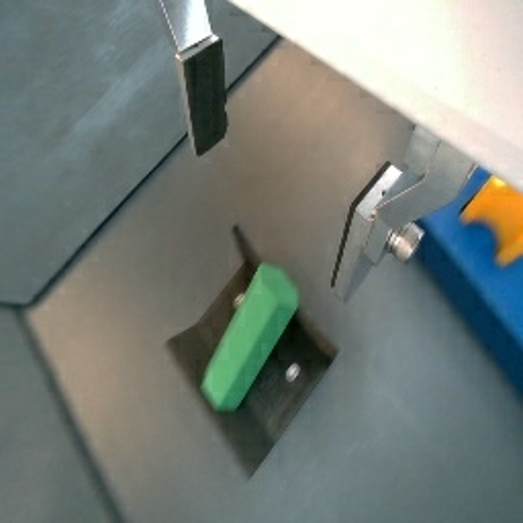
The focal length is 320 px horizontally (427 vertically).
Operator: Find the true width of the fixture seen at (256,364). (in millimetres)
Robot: 41mm
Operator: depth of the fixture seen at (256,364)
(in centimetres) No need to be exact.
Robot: 27cm
